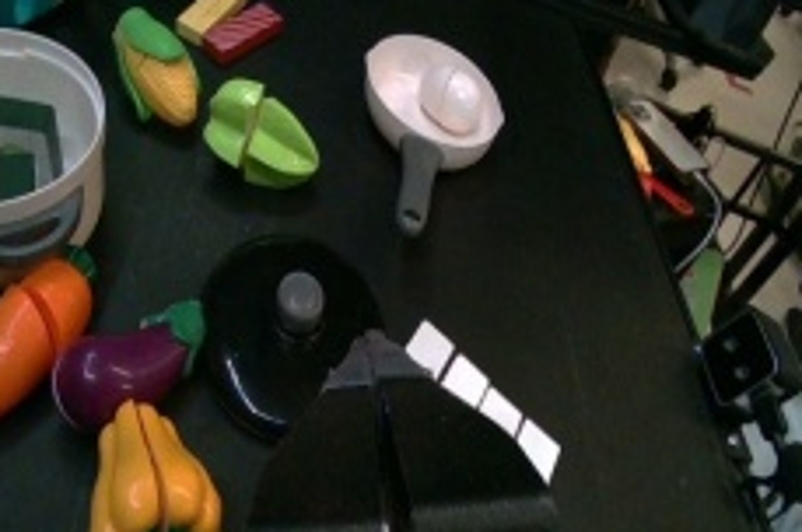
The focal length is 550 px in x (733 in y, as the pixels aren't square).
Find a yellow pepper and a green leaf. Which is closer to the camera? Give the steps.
Yellow pepper: pixel (138, 495), depth ≈ 21.1 cm
Green leaf: pixel (260, 134), depth ≈ 36.4 cm
Compare the depths: 21.1 < 36.4
Closer: yellow pepper
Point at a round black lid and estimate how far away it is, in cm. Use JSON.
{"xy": [285, 330], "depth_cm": 29.9}
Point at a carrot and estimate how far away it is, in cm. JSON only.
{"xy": [26, 337], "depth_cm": 25.1}
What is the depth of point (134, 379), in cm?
25.2
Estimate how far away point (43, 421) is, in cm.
26.3
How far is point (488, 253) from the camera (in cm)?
39.6
